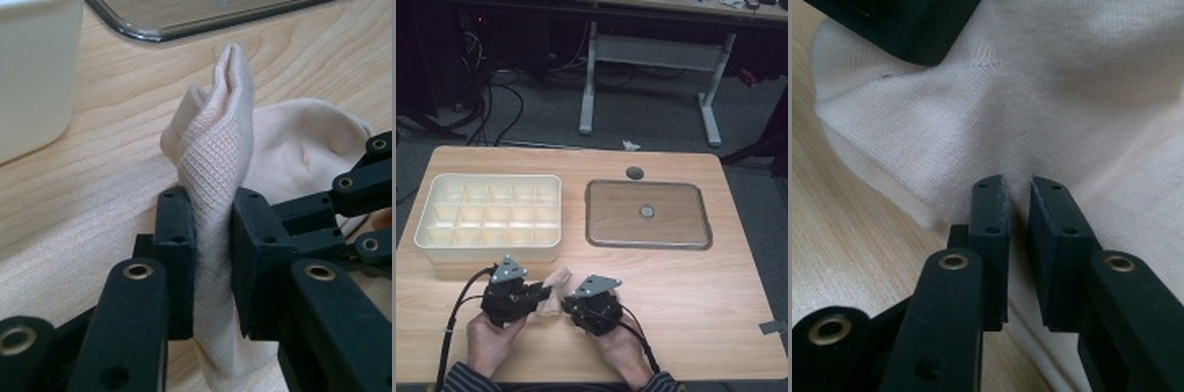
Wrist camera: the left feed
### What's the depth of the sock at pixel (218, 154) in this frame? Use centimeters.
10 centimeters

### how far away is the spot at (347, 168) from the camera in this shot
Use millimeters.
202 millimeters

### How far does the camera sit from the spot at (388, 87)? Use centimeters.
30 centimeters

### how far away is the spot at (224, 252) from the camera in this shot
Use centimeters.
10 centimeters

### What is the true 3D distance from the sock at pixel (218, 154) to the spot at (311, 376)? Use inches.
2 inches

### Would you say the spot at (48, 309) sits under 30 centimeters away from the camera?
yep

